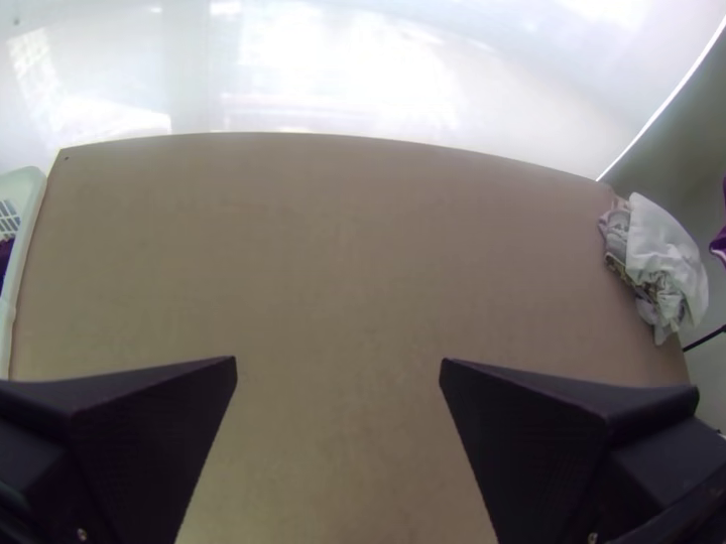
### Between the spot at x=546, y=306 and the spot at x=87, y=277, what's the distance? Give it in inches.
23.5 inches

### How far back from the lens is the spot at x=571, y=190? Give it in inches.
25.7 inches

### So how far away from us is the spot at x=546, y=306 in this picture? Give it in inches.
18.1 inches

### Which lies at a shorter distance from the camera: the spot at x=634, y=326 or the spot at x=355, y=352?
the spot at x=355, y=352

